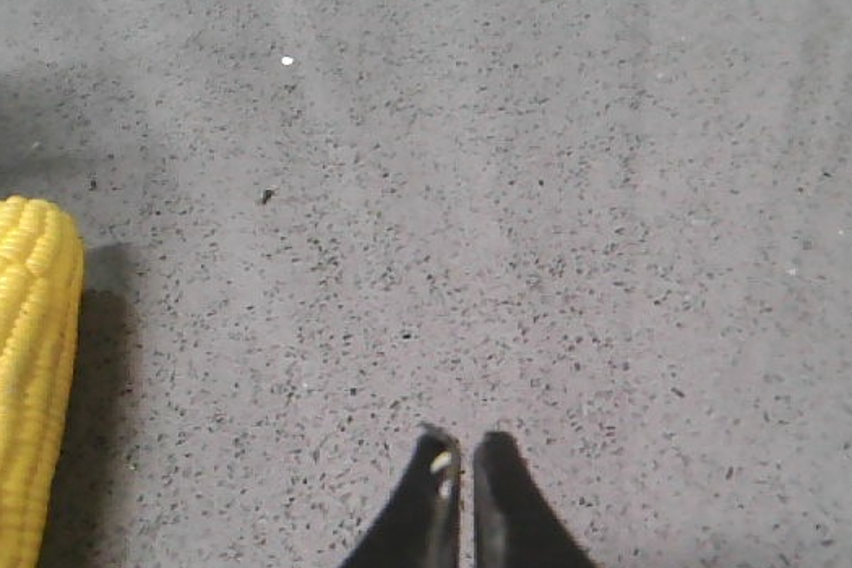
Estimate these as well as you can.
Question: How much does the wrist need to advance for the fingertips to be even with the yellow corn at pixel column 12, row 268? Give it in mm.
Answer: 141 mm forward.

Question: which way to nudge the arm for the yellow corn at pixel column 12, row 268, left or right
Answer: Going by the photo, left.

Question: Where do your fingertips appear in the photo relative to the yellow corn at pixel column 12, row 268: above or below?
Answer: In the photo, the fingertips are below the yellow corn at pixel column 12, row 268.

